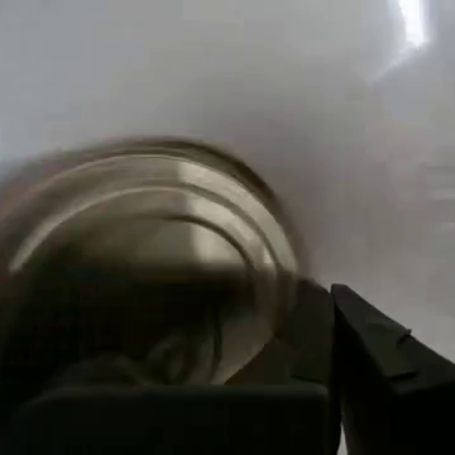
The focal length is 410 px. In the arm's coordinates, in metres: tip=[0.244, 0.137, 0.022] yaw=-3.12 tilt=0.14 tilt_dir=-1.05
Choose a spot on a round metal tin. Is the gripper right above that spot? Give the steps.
Round metal tin: pixel (153, 273)
Where the gripper would land: (324, 266)
Error right in the image ≈ -0.051 m
Error up in the image ≈ 0.003 m
Image right, in the arm's axes = (cos(yaw), sin(yaw)) = (cos(-3.12), sin(-3.12)) = (-1.000, -0.022)
Image up, in the arm's axes = (-sin(yaw), cos(yaw)) = (0.022, -1.000)
Move = error right × image right + error up × image up = -0.051 × (-1.000, -0.022) + 0.003 × (0.022, -1.000) = (0.051, -0.002) m
New position = tip + move = (0.244, 0.137) + (0.051, -0.002) = (0.295, 0.135) m
Distance to move = √(0.051² + (-0.002)²) = 0.051 m
Lined up (within 0.02 m)? 0.051 ≥ 0.02, so no
